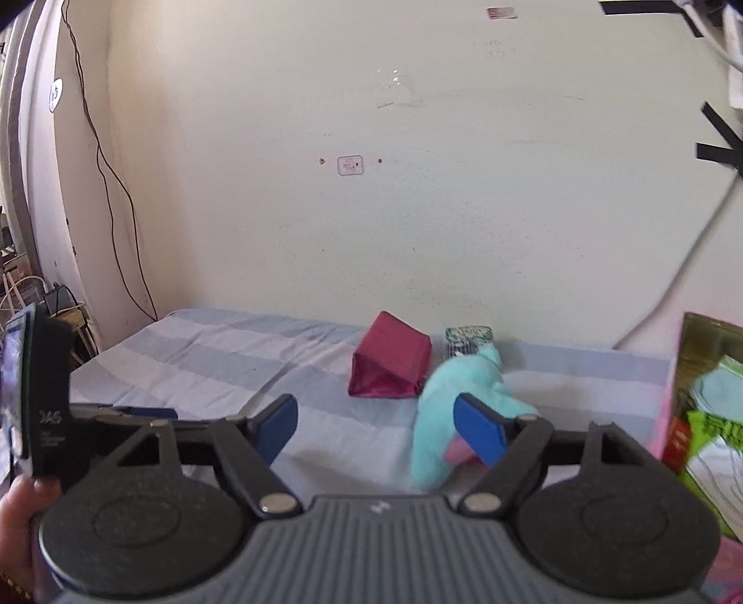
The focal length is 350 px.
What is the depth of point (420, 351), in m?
0.35
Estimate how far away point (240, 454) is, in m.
0.07
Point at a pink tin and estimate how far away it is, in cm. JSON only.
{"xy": [668, 418], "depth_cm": 14.6}
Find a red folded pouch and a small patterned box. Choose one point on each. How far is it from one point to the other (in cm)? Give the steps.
Red folded pouch: pixel (390, 367), depth ~ 30.3 cm
Small patterned box: pixel (468, 339), depth ~ 35.9 cm
Difference in the image plane ~ 8.8 cm
Depth difference = 35.9 - 30.3 = 5.6 cm
Distance = sqrt(difference in the image plane**2 + depth difference**2) = sqrt(8.8**2 + 5.6**2) = 10.4 cm
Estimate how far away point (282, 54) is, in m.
0.33
